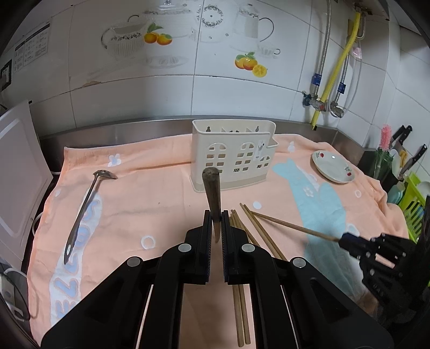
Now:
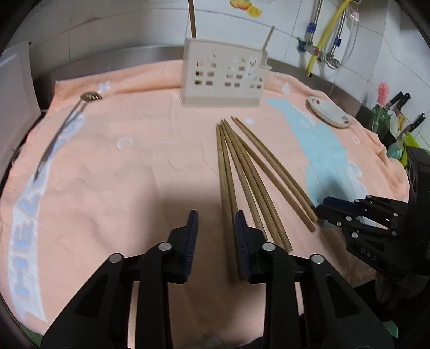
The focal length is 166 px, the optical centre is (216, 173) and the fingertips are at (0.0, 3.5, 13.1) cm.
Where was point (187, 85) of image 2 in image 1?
[198, 174]
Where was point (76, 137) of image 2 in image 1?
[99, 226]
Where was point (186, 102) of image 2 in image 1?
[198, 188]
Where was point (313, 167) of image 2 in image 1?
[311, 244]
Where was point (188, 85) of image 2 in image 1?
[199, 174]
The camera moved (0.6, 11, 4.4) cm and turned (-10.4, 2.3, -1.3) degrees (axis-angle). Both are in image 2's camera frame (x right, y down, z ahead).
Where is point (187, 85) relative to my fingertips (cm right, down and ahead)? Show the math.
Same point in image 1: (198, 174)
Lens distortion: too large to triangulate
Depth by eye ≈ 28.3 cm
Right of the camera ≈ -5.7 cm
Down from the camera ≈ -17.0 cm
Offset = (right, down, depth) − fingertips = (-5.7, -17.0, 28.3) − (0.0, 3.5, 13.1) = (-5.7, -20.5, 15.2) cm
Is that point where the fingertips would close? no
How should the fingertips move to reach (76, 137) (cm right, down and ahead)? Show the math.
Same point in image 1: (99, 226)
Lens distortion: too large to triangulate
Depth by eye ≈ 19.2 cm
Right of the camera ≈ -22.7 cm
Down from the camera ≈ -5.9 cm
Offset = (right, down, depth) − fingertips = (-22.7, -5.9, 19.2) − (0.0, 3.5, 13.1) = (-22.7, -9.4, 6.1) cm
Is that point where the fingertips would close? no
